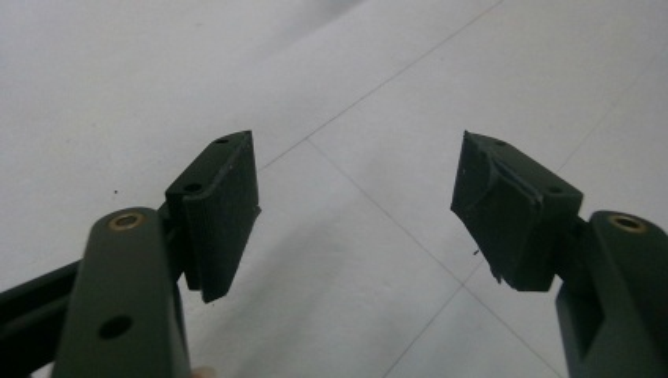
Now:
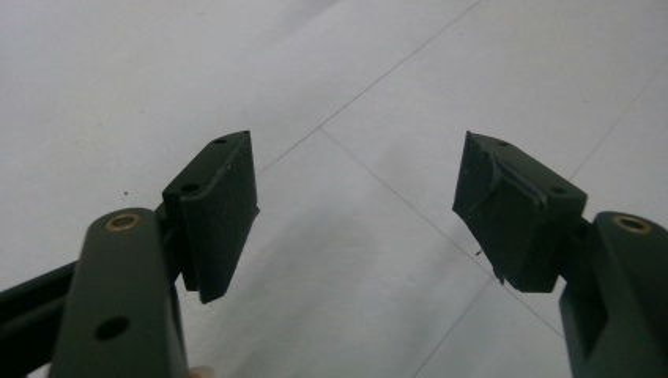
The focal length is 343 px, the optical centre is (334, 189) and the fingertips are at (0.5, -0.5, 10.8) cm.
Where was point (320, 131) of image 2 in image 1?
[307, 142]
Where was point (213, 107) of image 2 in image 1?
[206, 114]
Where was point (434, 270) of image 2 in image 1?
[407, 275]
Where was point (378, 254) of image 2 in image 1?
[357, 259]
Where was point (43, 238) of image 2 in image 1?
[29, 233]
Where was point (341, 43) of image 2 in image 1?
[331, 61]
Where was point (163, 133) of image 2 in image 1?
[155, 135]
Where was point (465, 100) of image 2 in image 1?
[444, 119]
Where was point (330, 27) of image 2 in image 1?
[321, 45]
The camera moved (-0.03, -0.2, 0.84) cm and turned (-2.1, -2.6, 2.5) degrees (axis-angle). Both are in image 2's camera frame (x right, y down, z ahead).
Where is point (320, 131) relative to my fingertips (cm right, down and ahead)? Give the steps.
Same point in image 1: (307, 142)
Lens distortion: small
Corrected for the turn = (307, 142) rotated by (2.1, 2.6, -2.5) degrees = (320, 130)
Shift in y = 130 - 131 = -1 px, too small to triangulate
Estimated depth ≈ 15.4 cm
Right of the camera = (x - centre x) * depth / focal length = (320 - 334) * 15.4 / 343 = -0.6 cm
Down from the camera = (y - centre y) * depth / focal length = (131 - 189) * 15.4 / 343 = -2.6 cm
From the fingertips = (right, down, depth) - fingertips = (-0.6, -2.6, 15.4) - (0.5, -0.5, 10.8) = (-1.1, -2.1, 4.6) cm
Would closing now pinch that exact spot? no
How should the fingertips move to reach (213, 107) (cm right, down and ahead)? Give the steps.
Same point in image 1: (206, 114)
Lens distortion: small
Corrected for the turn = (206, 114) rotated by (2.1, 2.6, -2.5) degrees = (219, 107)
Shift in x = 219 - 213 = 6 px, too small to triangulate
Estimated depth ≈ 15.9 cm
Right of the camera = (x - centre x) * depth / focal length = (213 - 334) * 15.9 / 343 = -5.6 cm
Down from the camera = (y - centre y) * depth / focal length = (107 - 189) * 15.9 / 343 = -3.8 cm
From the fingertips = (right, down, depth) - fingertips = (-5.6, -3.8, 15.9) - (0.5, -0.5, 10.8) = (-6.1, -3.3, 5.1) cm
Would closing now pinch that exact spot? no
